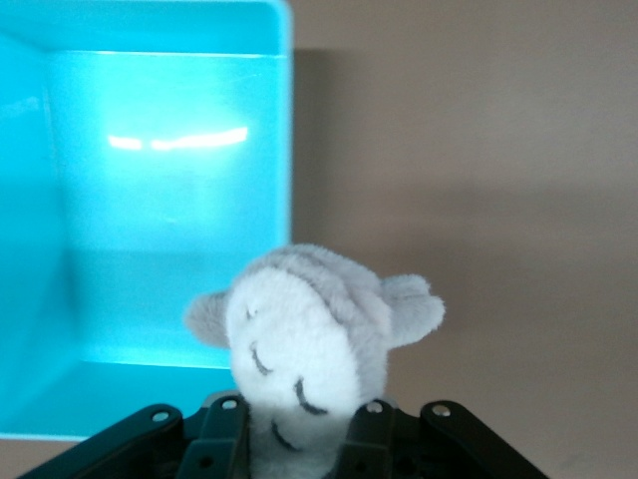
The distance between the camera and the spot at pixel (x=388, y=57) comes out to 32.9 centimetres.
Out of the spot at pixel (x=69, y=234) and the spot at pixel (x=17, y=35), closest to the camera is the spot at pixel (x=17, y=35).
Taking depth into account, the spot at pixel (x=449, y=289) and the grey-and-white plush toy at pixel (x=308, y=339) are 29.4 centimetres apart.
